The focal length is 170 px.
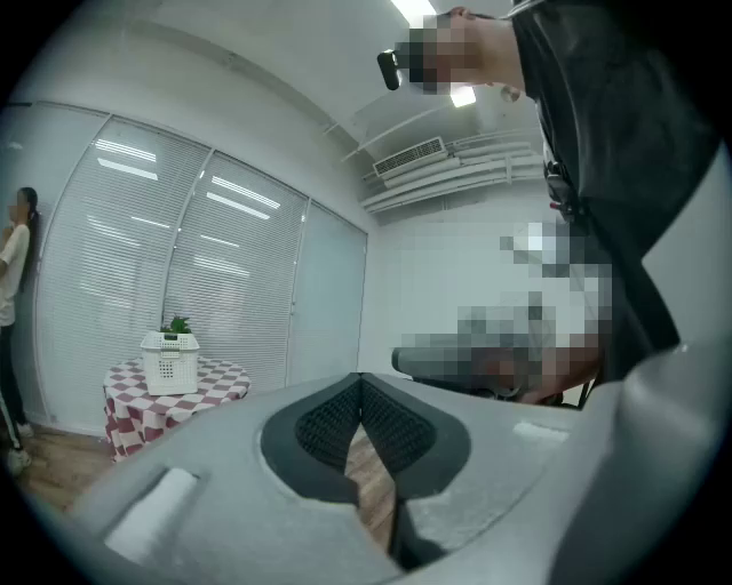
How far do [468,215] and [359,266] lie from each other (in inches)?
64.10

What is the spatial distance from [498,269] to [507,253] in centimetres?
22.9

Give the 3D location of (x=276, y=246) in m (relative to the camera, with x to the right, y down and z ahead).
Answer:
(-0.838, -0.413, 1.450)

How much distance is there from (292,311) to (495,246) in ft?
7.72

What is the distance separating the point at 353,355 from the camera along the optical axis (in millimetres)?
2224

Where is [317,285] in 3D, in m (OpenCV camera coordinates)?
(-0.540, -0.066, 1.810)

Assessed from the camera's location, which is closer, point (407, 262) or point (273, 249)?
point (273, 249)

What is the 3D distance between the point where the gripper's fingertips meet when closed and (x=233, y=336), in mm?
1503

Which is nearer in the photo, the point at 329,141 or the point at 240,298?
the point at 240,298

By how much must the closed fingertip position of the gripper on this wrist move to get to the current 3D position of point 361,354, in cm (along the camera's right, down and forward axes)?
(-8.8, 83.3, 220.8)

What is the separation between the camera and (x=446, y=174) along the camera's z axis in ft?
5.49

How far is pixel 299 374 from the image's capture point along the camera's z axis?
157.5 cm

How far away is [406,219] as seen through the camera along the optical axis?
2464mm

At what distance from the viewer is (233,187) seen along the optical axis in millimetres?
1108

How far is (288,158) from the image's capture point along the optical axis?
1490 millimetres

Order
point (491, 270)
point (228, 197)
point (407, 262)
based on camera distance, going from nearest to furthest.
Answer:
point (228, 197), point (491, 270), point (407, 262)

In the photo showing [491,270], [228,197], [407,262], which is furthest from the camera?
[407,262]

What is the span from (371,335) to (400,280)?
0.86 meters

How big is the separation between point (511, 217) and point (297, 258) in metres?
2.54

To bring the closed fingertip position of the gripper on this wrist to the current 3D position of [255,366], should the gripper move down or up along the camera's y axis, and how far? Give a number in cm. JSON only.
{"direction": "down", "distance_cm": 58.3}

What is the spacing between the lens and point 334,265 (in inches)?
79.50

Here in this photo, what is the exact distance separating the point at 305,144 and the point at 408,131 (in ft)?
4.27

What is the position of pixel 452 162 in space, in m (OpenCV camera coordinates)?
(0.954, -1.454, 1.573)

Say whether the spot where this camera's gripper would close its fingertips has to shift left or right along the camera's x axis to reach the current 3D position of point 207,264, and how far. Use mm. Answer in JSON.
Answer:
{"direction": "left", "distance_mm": 1188}

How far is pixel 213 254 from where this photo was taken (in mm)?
1030

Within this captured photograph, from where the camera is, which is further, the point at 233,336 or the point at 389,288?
the point at 389,288

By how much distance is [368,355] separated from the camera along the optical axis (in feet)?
7.54
